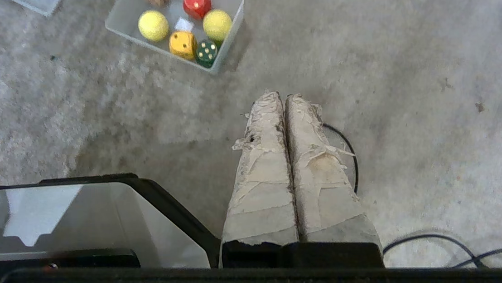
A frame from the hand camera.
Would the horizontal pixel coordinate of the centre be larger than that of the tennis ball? Yes.
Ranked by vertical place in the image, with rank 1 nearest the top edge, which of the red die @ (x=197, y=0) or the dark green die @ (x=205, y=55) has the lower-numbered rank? The red die.
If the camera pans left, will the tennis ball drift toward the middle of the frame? Yes.
